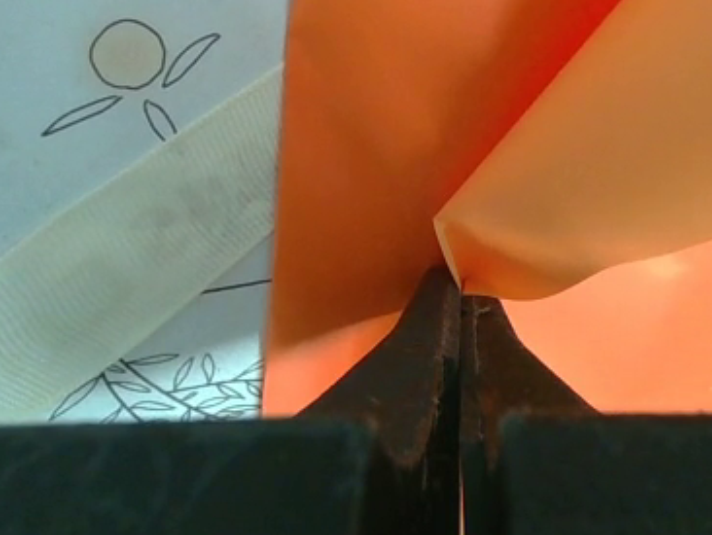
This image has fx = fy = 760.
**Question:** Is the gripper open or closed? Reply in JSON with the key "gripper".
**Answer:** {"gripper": "closed"}

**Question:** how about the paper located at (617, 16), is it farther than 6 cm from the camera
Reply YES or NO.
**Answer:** YES

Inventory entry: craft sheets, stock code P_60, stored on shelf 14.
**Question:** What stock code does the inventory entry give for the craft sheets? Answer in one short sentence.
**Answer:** The stock code is P_60.

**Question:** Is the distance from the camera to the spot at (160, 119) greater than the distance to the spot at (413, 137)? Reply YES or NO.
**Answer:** NO

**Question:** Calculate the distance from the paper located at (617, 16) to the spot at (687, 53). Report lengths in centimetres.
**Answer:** about 1.4 cm

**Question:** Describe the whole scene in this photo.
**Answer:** A bright orange sheet with a folded-over part fills the right side, with dark gripper jaws at the bottom. On the left, a cream ribbed band runs diagonally across a pale surface with line drawings of leaves and a round shape.

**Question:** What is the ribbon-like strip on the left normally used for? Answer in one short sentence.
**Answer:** A ribbon is normally used for tying or decorating things such as gifts.

